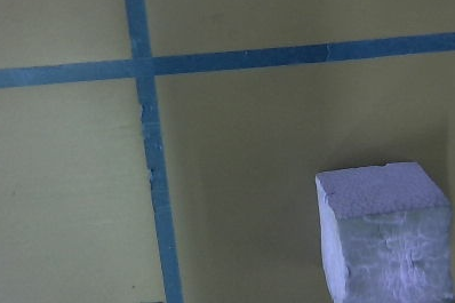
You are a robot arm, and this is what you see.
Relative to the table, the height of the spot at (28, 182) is 0.000 meters.
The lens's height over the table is 0.248 meters.
